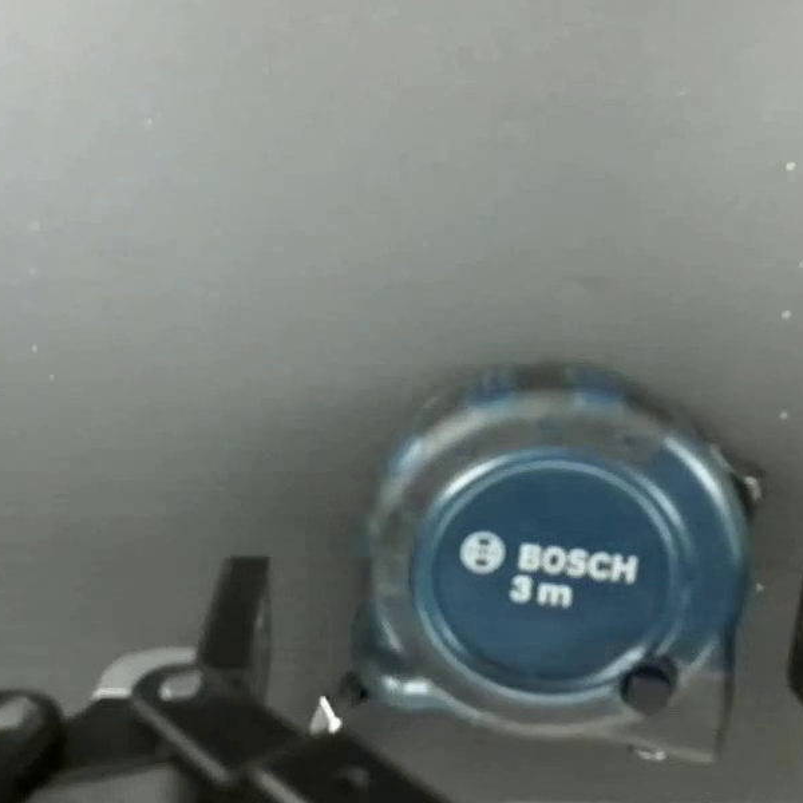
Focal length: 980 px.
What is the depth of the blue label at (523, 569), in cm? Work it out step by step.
Physical span ≈ 3.9 cm
Opposite edges: (419, 564), (671, 578)
Span in the image = √((671 − 419)² + (578 − 564)²) = 252 px
Depth = focal length × physical span / span in the image = 980 × 3.9 / 252 = 15.2 cm
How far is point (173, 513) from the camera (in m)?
0.19
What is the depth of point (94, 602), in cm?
20.1
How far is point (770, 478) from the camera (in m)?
0.18
